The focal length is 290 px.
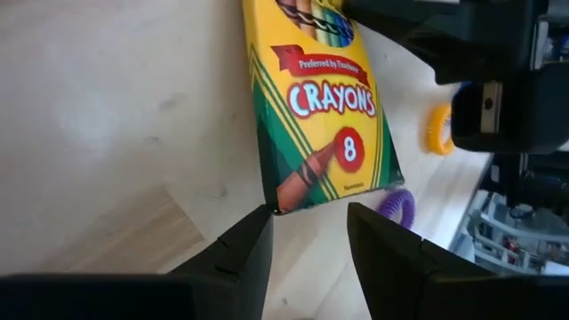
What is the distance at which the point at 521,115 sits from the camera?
0.14 metres

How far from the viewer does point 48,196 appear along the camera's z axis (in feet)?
0.25

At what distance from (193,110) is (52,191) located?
0.05 m

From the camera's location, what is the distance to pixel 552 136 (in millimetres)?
143

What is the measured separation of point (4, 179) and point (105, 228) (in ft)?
0.09

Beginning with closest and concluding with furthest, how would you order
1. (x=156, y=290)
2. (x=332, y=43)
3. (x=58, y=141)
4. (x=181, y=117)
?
(x=156, y=290), (x=58, y=141), (x=181, y=117), (x=332, y=43)

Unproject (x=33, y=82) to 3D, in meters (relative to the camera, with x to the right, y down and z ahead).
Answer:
(-0.064, -0.020, 0.072)

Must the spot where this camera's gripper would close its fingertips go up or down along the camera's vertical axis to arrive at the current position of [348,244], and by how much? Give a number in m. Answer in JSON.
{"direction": "down", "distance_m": 0.036}

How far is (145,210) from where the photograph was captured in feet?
0.32

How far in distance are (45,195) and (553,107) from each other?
212mm

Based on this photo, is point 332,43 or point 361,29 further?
point 361,29

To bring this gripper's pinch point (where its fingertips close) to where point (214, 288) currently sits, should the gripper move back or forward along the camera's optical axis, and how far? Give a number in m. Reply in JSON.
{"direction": "back", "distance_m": 0.068}

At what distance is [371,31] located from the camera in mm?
179

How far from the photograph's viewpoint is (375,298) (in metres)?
0.08

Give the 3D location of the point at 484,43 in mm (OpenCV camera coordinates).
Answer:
(97, -59, 140)

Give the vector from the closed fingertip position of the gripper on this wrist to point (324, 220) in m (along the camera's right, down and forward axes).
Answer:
(0.012, 0.015, 0.062)

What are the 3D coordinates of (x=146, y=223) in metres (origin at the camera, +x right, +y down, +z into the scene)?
(-0.048, 0.021, 0.097)

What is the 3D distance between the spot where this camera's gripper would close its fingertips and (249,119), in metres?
0.05

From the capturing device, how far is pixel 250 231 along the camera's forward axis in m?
0.08

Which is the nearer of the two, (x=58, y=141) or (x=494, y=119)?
(x=58, y=141)

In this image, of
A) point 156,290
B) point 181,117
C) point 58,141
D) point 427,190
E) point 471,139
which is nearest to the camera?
point 156,290

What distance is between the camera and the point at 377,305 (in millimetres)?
81

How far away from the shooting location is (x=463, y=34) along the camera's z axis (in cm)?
14.3

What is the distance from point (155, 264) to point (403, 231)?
0.275ft

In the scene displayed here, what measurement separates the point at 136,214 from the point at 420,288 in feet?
0.28

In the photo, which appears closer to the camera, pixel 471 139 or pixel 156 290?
pixel 156 290
